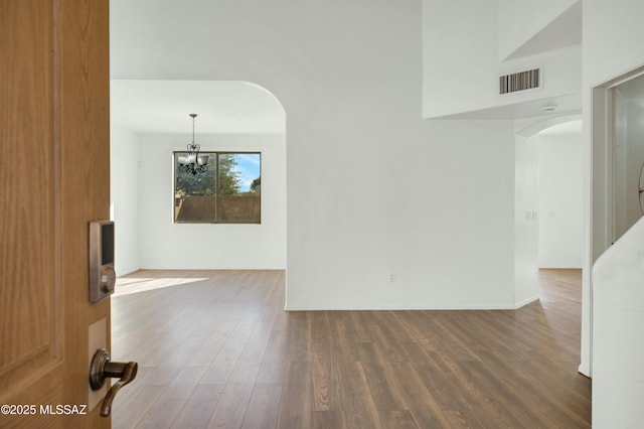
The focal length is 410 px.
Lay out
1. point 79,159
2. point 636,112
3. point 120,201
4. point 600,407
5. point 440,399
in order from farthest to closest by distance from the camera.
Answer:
1. point 120,201
2. point 636,112
3. point 440,399
4. point 600,407
5. point 79,159

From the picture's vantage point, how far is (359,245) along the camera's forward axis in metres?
5.59

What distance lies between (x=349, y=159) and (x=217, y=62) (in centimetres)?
215

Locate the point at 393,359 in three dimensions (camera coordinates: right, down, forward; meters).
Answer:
(0.65, 1.31, 3.71)

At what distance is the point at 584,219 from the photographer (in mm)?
3549

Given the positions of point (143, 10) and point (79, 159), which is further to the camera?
point (143, 10)

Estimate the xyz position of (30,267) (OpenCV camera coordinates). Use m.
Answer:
(-0.41, 0.07, 0.58)

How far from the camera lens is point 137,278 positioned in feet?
26.6

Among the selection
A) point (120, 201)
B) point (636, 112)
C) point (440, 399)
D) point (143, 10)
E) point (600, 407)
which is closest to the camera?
point (600, 407)

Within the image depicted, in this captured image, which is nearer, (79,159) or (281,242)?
(79,159)

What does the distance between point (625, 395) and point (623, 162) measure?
2.28 meters

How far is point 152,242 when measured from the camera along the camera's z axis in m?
9.36

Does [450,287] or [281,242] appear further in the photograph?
[281,242]

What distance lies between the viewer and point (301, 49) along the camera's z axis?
552cm

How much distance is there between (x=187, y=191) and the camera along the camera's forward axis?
9.51 m

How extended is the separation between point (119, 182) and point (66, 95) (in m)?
8.56

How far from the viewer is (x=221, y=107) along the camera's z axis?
6887 millimetres

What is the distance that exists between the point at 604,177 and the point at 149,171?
8680 mm

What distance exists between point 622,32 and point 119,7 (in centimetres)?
548

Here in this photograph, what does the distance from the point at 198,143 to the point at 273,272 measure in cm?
344

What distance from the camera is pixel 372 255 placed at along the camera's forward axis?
5.60 metres

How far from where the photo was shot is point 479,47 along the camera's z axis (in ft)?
16.4

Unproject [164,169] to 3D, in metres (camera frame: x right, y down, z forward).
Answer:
(-3.61, -1.03, 9.37)
